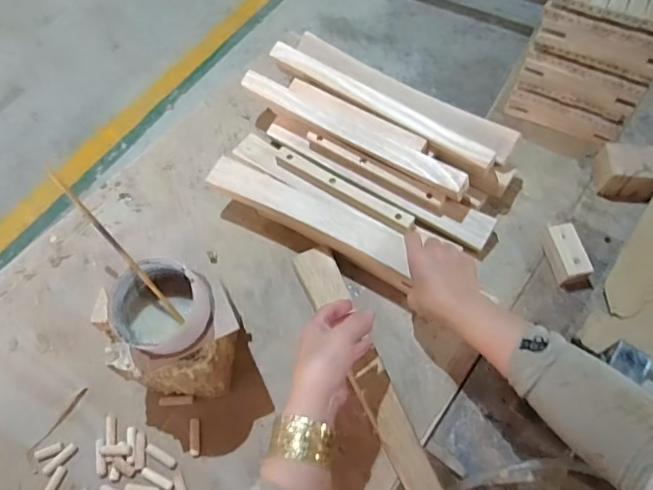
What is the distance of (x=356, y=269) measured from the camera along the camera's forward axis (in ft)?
2.157

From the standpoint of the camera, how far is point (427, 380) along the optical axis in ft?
1.900

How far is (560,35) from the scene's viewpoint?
142.3 centimetres

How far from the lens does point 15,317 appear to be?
25.39 inches

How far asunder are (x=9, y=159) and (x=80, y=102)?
14.87 inches

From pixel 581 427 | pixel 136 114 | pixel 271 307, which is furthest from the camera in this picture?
pixel 136 114

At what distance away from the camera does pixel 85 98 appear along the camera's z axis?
80.67 inches

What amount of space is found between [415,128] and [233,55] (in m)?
1.706

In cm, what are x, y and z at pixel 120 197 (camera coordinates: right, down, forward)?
(-32.1, -7.4, 73.0)

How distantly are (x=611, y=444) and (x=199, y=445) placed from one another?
1.399ft

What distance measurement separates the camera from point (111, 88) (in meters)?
2.084

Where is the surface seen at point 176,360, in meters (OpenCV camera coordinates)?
(-0.151, 0.117, 0.471)

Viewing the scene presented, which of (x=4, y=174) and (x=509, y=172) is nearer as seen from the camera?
(x=509, y=172)

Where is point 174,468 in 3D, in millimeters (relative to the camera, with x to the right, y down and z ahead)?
(-176, 258, 543)

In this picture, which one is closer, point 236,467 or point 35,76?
point 236,467

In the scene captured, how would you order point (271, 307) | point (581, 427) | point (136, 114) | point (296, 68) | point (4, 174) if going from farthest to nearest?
point (136, 114)
point (4, 174)
point (296, 68)
point (271, 307)
point (581, 427)

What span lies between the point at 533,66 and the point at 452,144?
1.182m

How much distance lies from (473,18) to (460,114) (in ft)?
6.227

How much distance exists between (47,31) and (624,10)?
243.9 centimetres

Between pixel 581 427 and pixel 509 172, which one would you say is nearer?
pixel 581 427

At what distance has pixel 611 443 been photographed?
364 mm

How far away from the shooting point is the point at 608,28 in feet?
4.383

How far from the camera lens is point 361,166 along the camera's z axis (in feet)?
2.260
